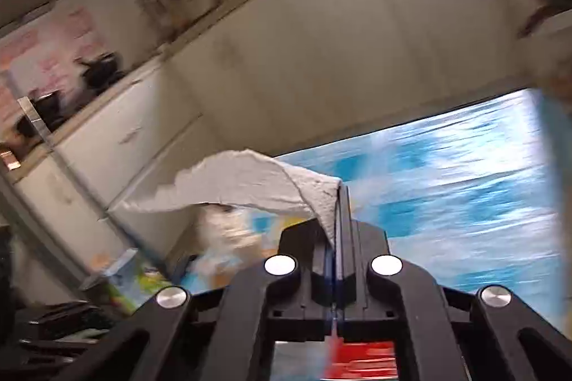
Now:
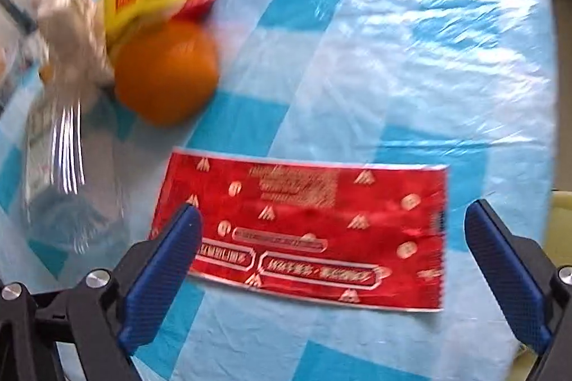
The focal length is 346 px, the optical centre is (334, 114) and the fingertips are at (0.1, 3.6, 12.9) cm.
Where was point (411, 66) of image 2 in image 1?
[470, 238]
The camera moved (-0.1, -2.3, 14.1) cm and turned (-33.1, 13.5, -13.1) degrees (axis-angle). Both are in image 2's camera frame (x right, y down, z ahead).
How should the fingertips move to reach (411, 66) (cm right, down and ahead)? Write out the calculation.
In image 1: (470, 238)
Lens distortion: too large to triangulate
Depth ~ 19.5 cm
Right of the camera = (x - centre x) * depth / focal length = (411 - 334) * 19.5 / 346 = 4.3 cm
Down from the camera = (y - centre y) * depth / focal length = (66 - 114) * 19.5 / 346 = -2.7 cm
Offset = (right, down, depth) - fingertips = (4.3, -2.7, 19.5) - (0.1, 3.6, 12.9) = (4.2, -6.3, 6.6) cm
Is that point where the fingertips would close? no
